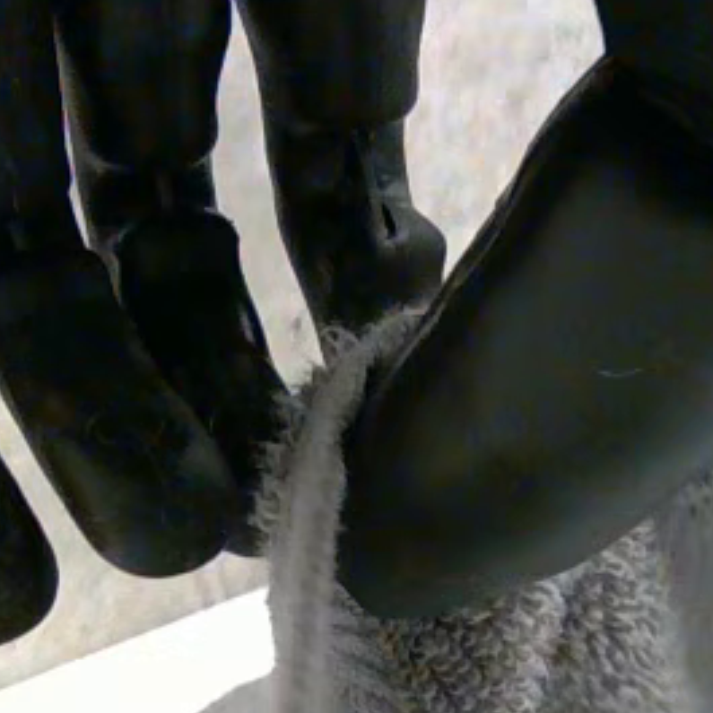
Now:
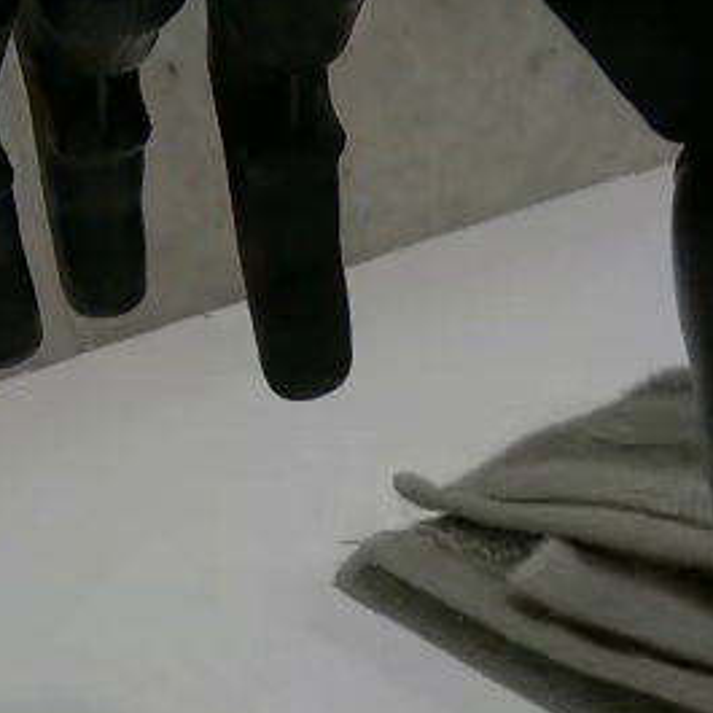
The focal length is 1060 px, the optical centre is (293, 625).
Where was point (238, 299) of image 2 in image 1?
hidden
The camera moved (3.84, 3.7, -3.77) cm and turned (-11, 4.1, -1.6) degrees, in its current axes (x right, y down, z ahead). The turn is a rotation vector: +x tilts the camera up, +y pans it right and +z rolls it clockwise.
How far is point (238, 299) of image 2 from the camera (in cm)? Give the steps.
Same point in image 1: hidden, so can't triangulate
Depth: about 73.2 cm
